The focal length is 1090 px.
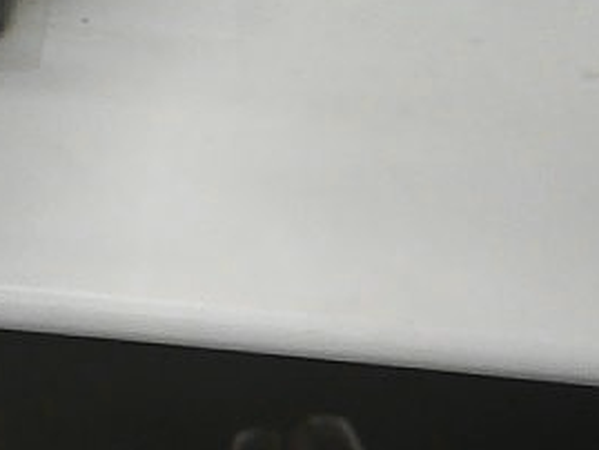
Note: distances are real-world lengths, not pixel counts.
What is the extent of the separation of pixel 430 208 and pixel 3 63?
175 millimetres

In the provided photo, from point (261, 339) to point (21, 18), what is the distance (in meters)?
0.165

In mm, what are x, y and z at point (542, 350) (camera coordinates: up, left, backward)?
(-44, -85, -388)

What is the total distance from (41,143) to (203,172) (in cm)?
6.2

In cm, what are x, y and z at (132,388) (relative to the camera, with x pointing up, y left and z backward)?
(-16.0, 16.3, -106.9)

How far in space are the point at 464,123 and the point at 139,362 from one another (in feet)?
2.151

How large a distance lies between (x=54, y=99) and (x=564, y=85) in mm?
202

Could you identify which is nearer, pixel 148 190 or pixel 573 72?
pixel 148 190

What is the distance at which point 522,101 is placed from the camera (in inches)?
17.19

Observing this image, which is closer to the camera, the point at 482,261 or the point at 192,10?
the point at 482,261

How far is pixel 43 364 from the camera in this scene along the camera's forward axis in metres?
1.062

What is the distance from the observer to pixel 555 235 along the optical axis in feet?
1.344

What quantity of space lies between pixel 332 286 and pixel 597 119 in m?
0.131

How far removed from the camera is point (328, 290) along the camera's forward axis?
0.392 meters

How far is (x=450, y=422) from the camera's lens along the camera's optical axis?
3.681 ft

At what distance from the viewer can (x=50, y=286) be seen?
38.4 centimetres

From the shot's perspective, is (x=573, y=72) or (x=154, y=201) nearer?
(x=154, y=201)

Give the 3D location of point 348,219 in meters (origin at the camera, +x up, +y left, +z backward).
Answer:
(0.002, -0.018, -0.406)

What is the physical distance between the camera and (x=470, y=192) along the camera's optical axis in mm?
415

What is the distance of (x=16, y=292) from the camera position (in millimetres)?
382

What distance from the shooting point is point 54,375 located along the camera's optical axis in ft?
3.546
